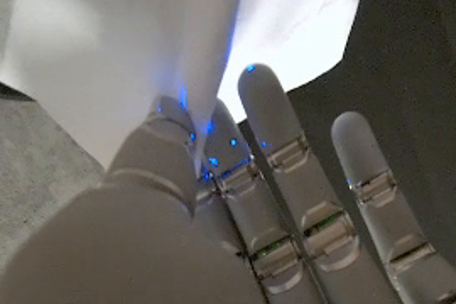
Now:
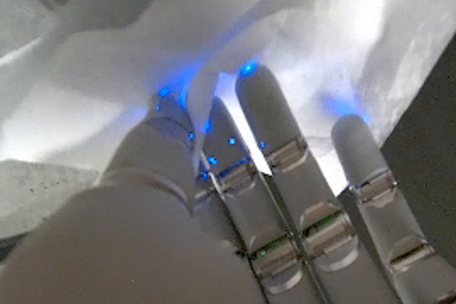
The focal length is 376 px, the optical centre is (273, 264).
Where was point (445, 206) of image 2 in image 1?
[403, 171]
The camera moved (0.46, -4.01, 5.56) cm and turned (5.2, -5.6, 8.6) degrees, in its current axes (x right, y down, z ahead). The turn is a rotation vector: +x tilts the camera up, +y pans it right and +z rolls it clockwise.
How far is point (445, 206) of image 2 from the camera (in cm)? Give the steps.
Same point in image 1: (403, 171)
Lens distortion: small, but non-square pixels can throw off triangulation
Depth by eye ≈ 52.0 cm
